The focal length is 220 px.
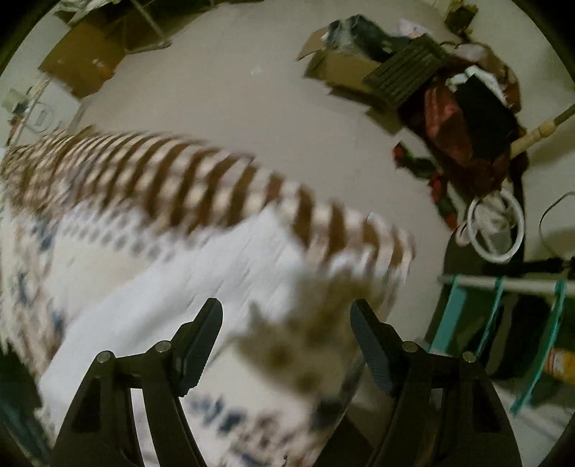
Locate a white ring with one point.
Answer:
(496, 227)

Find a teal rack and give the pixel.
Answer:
(503, 323)

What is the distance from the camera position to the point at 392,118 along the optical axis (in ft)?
1.596

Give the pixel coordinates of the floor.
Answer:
(269,118)

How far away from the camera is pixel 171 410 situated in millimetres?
43

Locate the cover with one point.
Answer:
(161,258)
